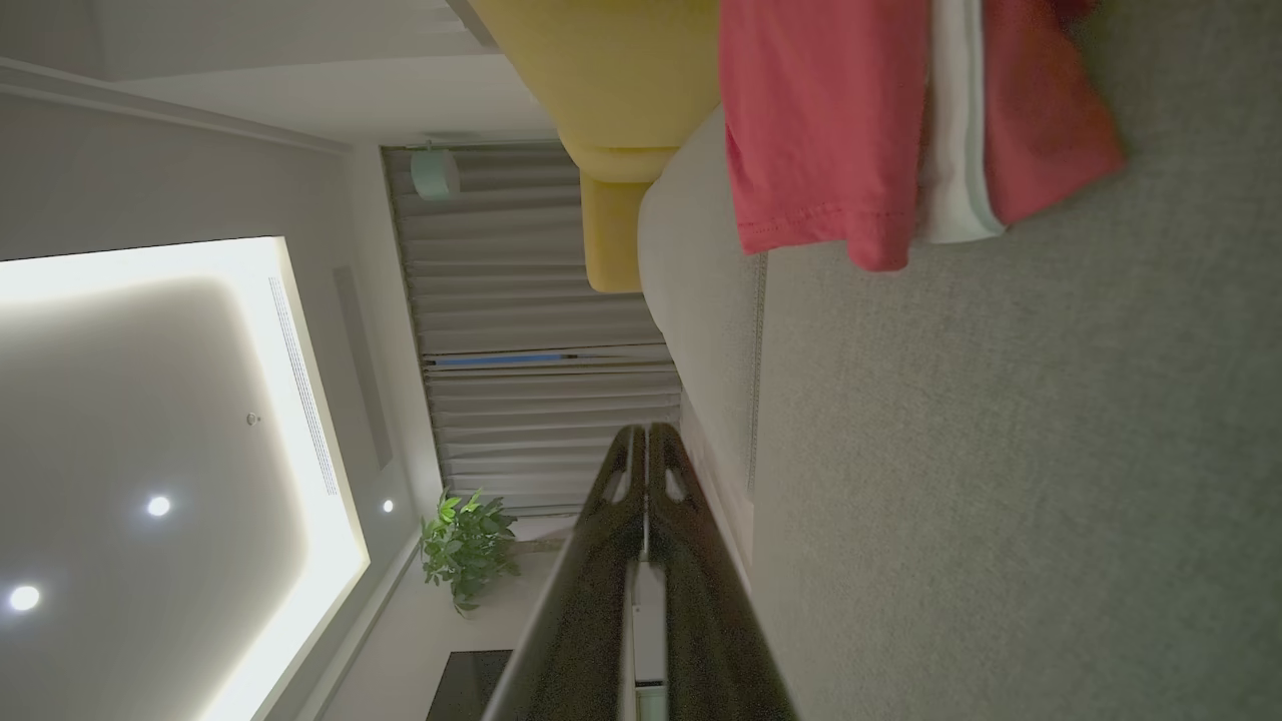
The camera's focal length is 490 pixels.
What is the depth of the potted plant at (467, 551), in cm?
335.2
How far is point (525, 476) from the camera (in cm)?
420.8
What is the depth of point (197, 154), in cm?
211.7
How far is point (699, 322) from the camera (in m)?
0.742
